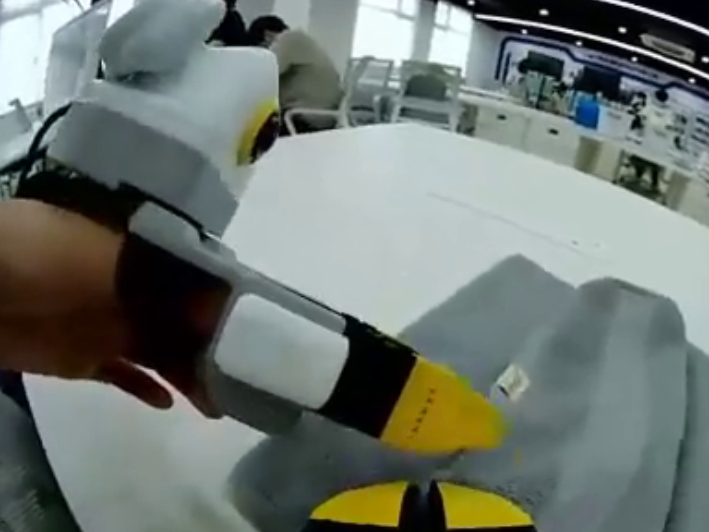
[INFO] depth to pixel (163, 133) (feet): 0.3
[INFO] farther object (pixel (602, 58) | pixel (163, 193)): pixel (602, 58)
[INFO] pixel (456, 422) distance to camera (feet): 0.4
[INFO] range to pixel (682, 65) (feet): 12.5
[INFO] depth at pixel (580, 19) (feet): 14.9
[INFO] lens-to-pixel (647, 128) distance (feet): 7.7
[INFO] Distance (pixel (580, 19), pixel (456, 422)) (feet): 22.7
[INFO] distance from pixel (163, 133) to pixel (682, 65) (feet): 22.7
